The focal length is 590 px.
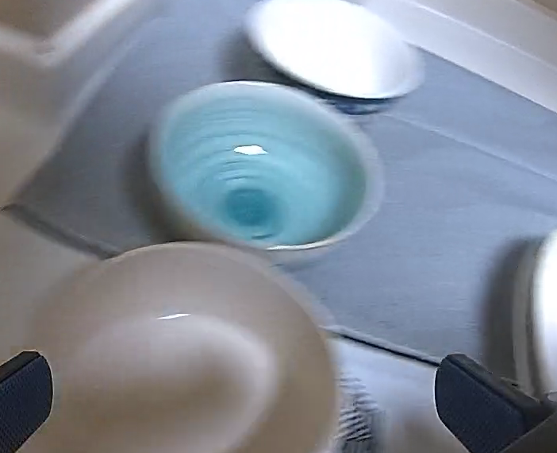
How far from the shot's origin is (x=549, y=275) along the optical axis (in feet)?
1.035

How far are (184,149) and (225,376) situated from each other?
0.130 m

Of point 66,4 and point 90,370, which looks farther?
point 66,4

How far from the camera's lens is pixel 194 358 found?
10.20 inches

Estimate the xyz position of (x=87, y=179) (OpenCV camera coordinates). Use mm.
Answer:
(-110, -27, 326)

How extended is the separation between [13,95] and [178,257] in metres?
0.174

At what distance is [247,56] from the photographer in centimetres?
42.1

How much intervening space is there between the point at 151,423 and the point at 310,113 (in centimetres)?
19.0

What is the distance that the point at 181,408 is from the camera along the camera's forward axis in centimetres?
24.7

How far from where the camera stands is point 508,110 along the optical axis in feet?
1.523

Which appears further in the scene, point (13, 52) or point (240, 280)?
point (13, 52)

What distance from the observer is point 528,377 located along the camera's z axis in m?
0.282

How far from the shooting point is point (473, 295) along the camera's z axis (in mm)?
346

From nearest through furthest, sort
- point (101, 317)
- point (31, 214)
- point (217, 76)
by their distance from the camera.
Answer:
point (101, 317) → point (31, 214) → point (217, 76)

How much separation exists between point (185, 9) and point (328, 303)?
0.836 feet

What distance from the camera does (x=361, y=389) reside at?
29.1 cm

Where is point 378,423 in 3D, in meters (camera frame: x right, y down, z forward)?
(0.050, 0.098, 0.280)
